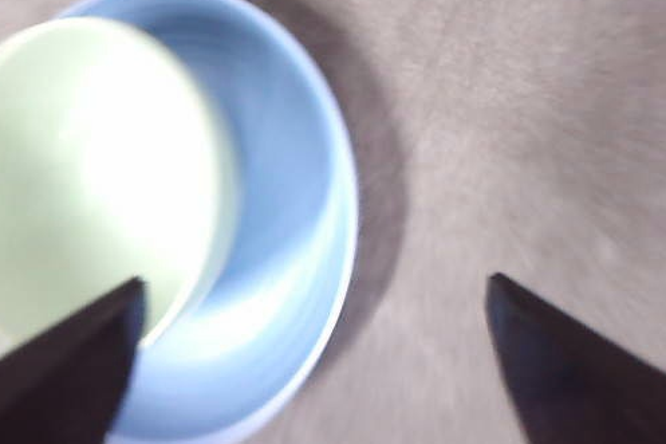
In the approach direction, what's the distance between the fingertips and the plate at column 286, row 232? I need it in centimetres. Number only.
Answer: 10.6
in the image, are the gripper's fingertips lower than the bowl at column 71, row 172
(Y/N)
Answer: Y
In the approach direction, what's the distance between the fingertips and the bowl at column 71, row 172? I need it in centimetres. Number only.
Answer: 13.9
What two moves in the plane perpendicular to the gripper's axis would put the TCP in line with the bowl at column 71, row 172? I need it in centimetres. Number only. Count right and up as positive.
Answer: (-10.8, -3.3)
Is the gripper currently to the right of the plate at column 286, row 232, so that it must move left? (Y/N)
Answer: Y
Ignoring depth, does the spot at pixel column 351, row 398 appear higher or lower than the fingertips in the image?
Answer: lower
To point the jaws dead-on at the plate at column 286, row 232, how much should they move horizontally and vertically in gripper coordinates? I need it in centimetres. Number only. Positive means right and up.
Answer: (-1.3, -4.4)
